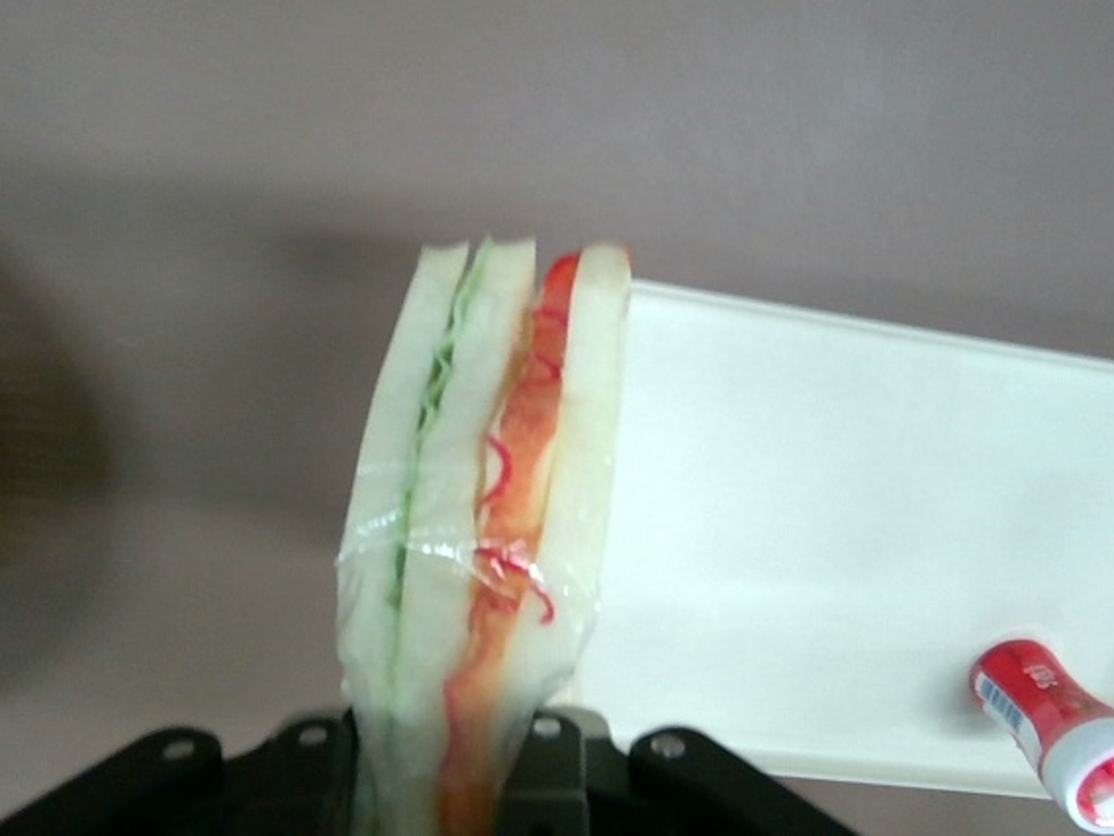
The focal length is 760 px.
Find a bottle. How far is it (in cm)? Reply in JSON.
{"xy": [1073, 733], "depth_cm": 35.4}
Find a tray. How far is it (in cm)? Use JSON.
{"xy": [854, 545], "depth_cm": 40.7}
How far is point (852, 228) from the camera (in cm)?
36.6
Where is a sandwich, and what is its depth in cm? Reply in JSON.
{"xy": [492, 545], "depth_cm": 13.1}
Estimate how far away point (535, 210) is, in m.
0.35
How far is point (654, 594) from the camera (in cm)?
40.7
